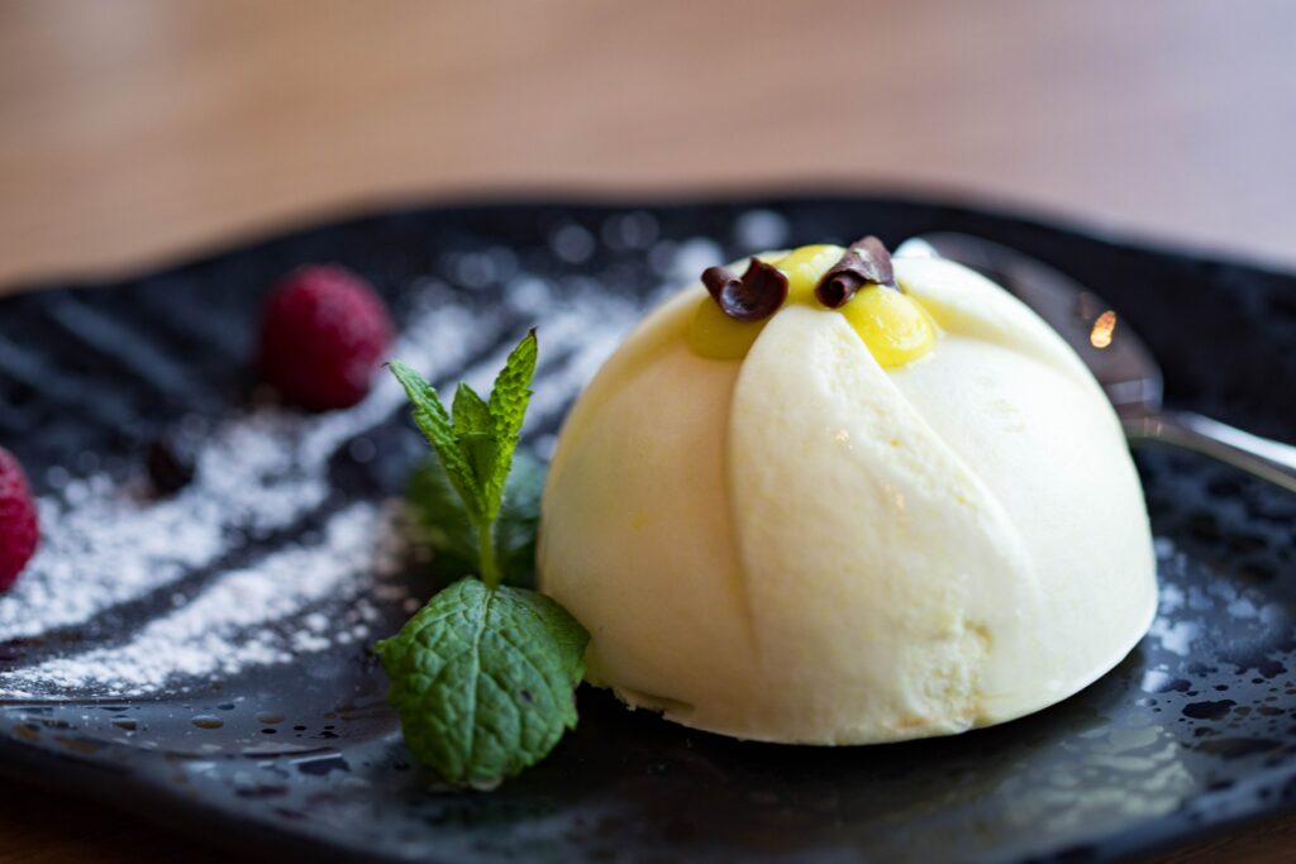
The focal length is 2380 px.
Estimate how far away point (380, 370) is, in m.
0.393
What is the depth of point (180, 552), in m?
0.338
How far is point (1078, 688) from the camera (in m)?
0.285
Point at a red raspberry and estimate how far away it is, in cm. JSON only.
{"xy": [323, 337], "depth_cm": 38.0}
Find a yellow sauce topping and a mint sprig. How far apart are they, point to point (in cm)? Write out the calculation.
Yellow sauce topping: pixel (862, 313), depth: about 28.7 cm
Mint sprig: pixel (480, 626), depth: about 27.9 cm
Gap across the image: about 5.9 cm
Depth gap = 28.7 - 27.9 = 0.8 cm
Distance = sqrt(gap across the image^2 + depth gap^2) = sqrt(5.9^2 + 0.8^2) = 6.0 cm
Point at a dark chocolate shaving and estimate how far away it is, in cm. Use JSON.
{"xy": [748, 290], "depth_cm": 29.0}
